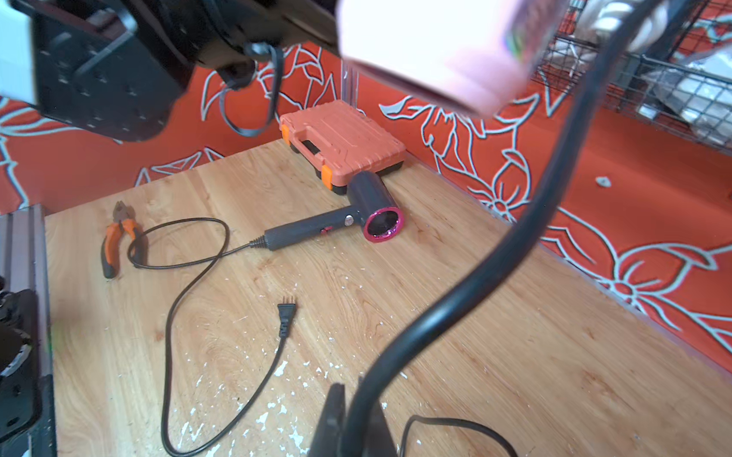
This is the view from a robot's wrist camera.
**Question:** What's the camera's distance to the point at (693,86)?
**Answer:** 25.9 centimetres

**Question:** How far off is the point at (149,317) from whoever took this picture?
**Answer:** 39.5 centimetres

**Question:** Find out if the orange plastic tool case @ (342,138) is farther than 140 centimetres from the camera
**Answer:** no

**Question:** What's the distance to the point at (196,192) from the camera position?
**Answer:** 57.7 centimetres

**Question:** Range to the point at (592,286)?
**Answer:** 49.9 centimetres

